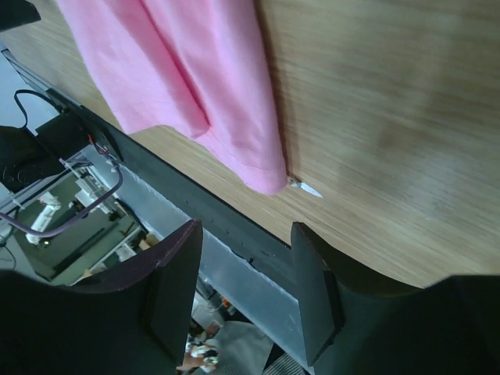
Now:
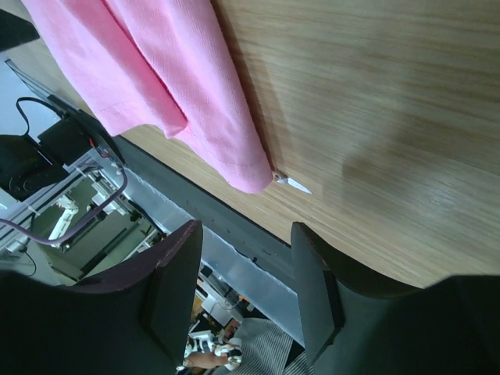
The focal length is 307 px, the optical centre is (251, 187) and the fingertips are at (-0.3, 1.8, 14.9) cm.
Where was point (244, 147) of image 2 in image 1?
[268, 152]
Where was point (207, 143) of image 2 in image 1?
[232, 147]
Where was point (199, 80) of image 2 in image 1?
[235, 91]
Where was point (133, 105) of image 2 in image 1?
[154, 106]
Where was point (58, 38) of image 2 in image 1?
[91, 39]
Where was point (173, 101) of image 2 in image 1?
[199, 107]
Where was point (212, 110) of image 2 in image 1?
[242, 118]
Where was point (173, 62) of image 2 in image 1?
[211, 72]
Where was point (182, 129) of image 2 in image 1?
[204, 132]
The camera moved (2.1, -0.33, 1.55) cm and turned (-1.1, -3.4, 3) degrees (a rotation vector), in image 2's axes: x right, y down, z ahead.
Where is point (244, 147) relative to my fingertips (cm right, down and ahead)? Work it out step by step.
Same point in image 1: (268, 152)
Lens distortion: small
Without the rotation = (268, 152) rotated by (1.1, 3.4, -3) degrees = (284, 145)
Parallax in x = 284 − 244 = 40 px
Pixels from centre = 284 − 251 = 33 px
Depth = (focal length × move right − pixels from centre × move ahead) ÷ parallax = (307 × 2.1 − 33 × 1.55) ÷ 40 = (644.7 − 51.15) ÷ 40 = 593.55 ÷ 40 = 14.8 cm
Right of the camera = (x − centre x) × depth ÷ focal length = (244 − 251) × 14.8 ÷ 307 = -0.3 cm
Down from the camera = (y − centre y) × depth ÷ focal length = (147 − 187) × 14.8 ÷ 307 = -1.9 cm
Offset = (right, down, depth) − fingertips = (-0.3, -1.9, 14.8) − (-0.3, 1.8, 14.9) = (0.0, -3.7, -0.1) cm
Would closing now pinch that exact spot? no
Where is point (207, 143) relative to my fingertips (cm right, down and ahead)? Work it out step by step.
Same point in image 1: (232, 147)
Lens distortion: small
Without the rotation = (232, 147) rotated by (1.1, 3.4, -3) degrees = (248, 142)
Parallax in x = 248 − 207 = 41 px
Pixels from centre = 248 − 251 = -3 px
Depth = (focal length × move right − pixels from centre × move ahead) ÷ parallax = (307 × 2.1 − (-3) × 1.55) ÷ 41 = (644.7 − (-4.65)) ÷ 41 = 649.35 ÷ 41 = 15.8 cm
Right of the camera = (x − centre x) × depth ÷ focal length = (207 − 251) × 15.8 ÷ 307 = -2.3 cm
Down from the camera = (y − centre y) × depth ÷ focal length = (143 − 187) × 15.8 ÷ 307 = -2.3 cm
Offset = (right, down, depth) − fingertips = (-2.3, -2.3, 15.8) − (-0.3, 1.8, 14.9) = (-2.0, -4.1, 0.9) cm
Would closing now pinch that exact spot? no
